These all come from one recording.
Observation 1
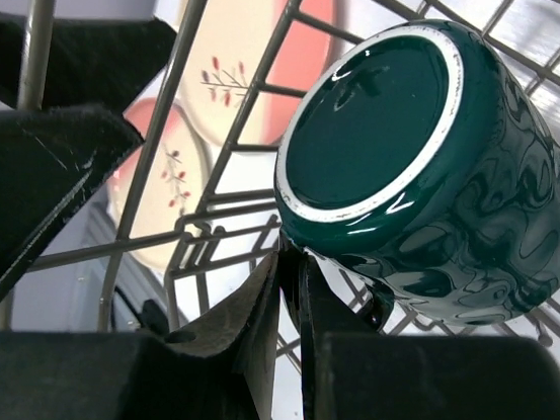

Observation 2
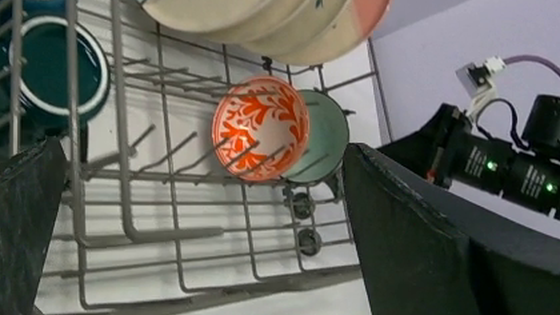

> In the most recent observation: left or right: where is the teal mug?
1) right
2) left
2) left
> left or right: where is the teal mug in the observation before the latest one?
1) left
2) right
2) right
